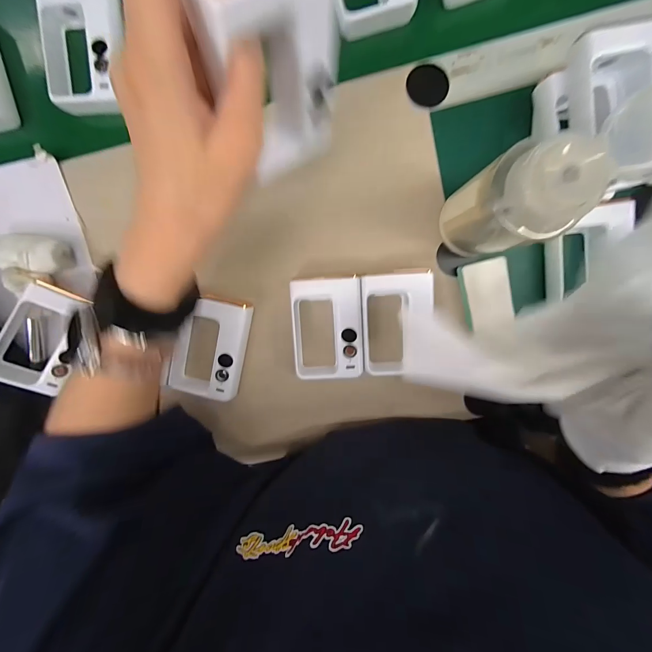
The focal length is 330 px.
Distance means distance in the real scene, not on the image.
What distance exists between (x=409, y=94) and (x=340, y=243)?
0.144m

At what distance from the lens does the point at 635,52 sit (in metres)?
0.224

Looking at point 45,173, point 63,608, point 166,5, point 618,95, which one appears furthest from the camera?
point 45,173

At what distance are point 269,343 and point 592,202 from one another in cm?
27.6

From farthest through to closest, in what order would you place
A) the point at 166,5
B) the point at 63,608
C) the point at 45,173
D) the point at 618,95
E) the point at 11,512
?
the point at 45,173
the point at 618,95
the point at 11,512
the point at 63,608
the point at 166,5

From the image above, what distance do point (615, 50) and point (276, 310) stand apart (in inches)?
12.83

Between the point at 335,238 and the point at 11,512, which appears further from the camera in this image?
the point at 335,238

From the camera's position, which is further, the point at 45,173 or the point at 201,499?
the point at 45,173

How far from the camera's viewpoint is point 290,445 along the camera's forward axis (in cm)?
35.1

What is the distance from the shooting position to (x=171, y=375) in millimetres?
322

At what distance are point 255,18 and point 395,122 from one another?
0.650ft

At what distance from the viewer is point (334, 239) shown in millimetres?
318

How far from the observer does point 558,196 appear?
0.181 meters

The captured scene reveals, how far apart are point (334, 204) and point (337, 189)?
1.3 cm

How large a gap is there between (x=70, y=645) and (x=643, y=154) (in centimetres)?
45.4

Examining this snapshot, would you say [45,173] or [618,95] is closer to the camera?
[618,95]

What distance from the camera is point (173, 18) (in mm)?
113

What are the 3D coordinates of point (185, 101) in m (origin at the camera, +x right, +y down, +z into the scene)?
(-0.054, -0.087, 0.127)

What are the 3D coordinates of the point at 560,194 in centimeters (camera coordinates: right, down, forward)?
(12.8, -7.2, 18.0)

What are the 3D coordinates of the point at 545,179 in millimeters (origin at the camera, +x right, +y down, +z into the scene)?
(118, -79, 177)

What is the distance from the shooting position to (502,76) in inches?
11.36

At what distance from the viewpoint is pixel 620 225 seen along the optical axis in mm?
292

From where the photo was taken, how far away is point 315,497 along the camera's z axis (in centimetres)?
25.9
